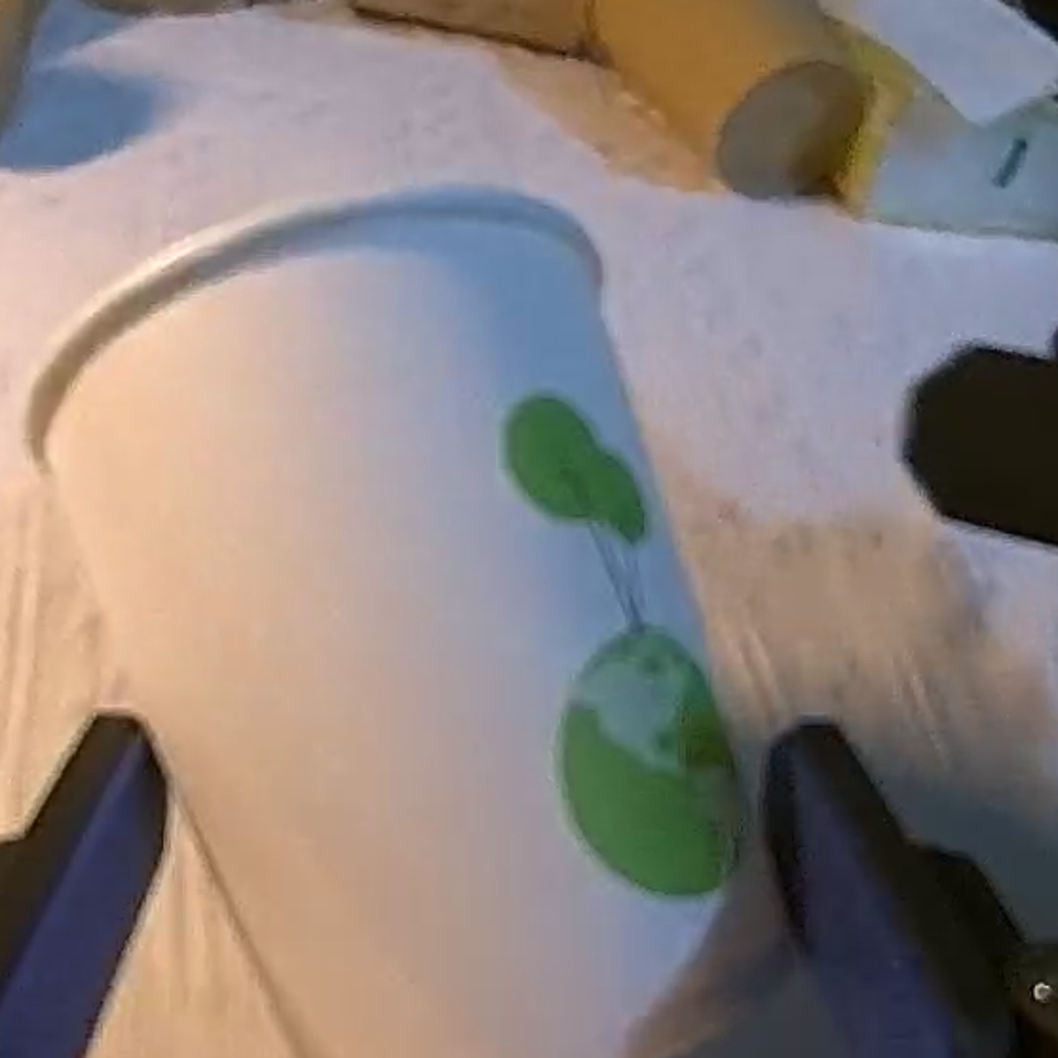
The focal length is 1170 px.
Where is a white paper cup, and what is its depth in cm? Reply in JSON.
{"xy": [344, 453], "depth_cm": 10.6}
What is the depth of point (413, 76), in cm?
36.5
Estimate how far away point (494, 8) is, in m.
0.371
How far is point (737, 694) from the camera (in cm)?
20.8
